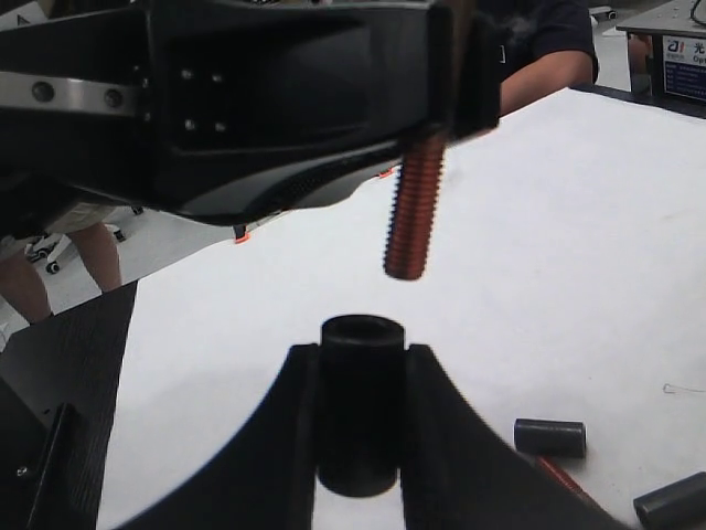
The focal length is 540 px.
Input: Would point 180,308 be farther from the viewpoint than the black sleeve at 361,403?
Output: Yes
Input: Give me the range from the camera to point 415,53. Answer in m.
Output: 0.104m
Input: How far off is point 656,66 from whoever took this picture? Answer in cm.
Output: 63.1cm
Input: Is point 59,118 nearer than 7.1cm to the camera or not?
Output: No
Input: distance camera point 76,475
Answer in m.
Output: 0.399m
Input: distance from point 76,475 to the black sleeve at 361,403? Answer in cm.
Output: 38.5cm
